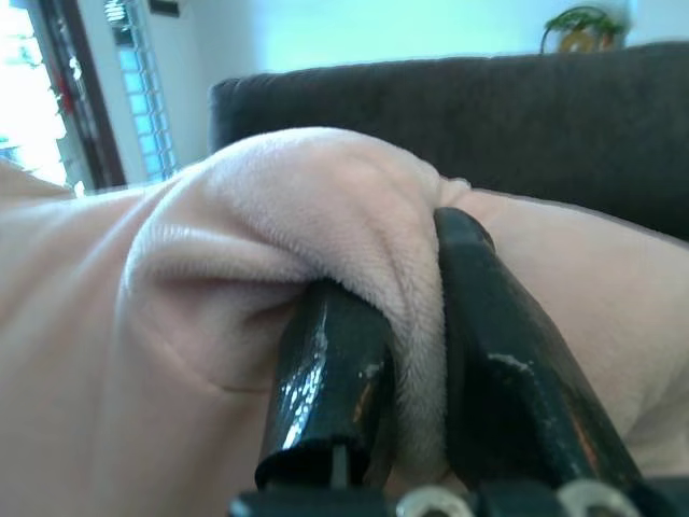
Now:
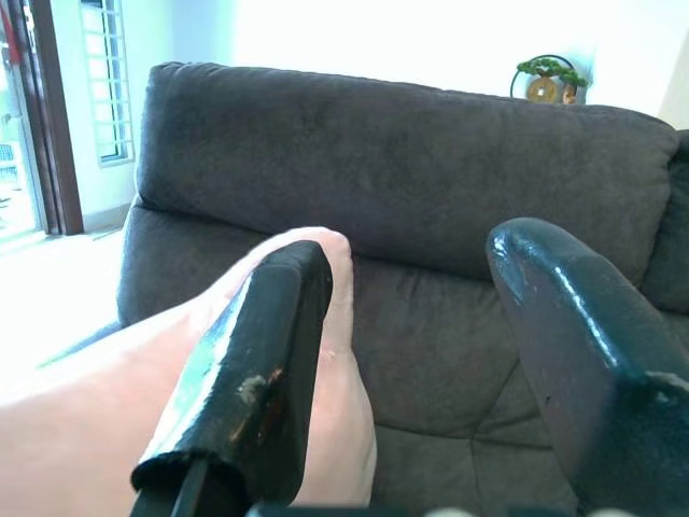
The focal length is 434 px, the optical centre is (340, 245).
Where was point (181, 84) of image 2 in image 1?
[243, 97]
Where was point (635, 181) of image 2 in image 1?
out of view
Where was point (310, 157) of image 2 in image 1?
hidden
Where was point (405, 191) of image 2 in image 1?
[470, 159]
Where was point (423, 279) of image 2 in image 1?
hidden
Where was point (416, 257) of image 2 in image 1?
hidden
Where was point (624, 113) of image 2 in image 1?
[685, 44]
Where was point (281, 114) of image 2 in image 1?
[341, 107]
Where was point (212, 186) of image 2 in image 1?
hidden
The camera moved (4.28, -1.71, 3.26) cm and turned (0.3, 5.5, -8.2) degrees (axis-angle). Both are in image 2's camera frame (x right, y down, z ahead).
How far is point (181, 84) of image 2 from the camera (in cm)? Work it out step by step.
Same point in image 1: (243, 97)
Lens distortion: small
With the camera's turn undone = (243, 97) rotated by (-0.3, -5.5, 8.2) degrees = (221, 80)
Disparity in x = 221 - 181 = 40 px
Pixels from centre = 221 - 340 = -119 px
Depth = (focal length × move right - pixels from centre × move ahead) / disparity = (434 × 4.28 - (-119) × 3.26) / 40 = (1857.52 - (-387.94)) / 40 = 2245.46 / 40 = 56.1 cm
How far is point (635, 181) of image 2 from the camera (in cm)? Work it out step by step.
Same point in image 1: out of view, so can't triangulate
Depth by eye ≈ 46.3 cm
